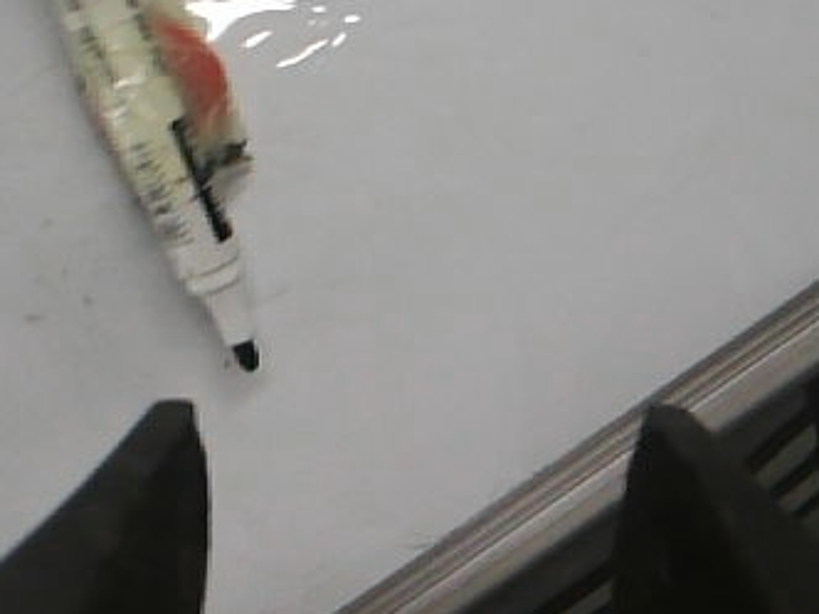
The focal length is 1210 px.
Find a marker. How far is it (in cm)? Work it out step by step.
Pixel: (127, 85)
Edge pixels: (75, 72), (147, 39)
Apparent size = sqrt((147 - 75)^2 + (72 - 39)^2) = 79 px
Actual size ≈ 1.6 cm
Depth = focal length * actual size / apparent size = 1210 * 1.6 / 79 = 24.5 cm
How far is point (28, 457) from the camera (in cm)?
27.5
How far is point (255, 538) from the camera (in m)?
0.292
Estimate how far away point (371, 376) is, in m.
0.290
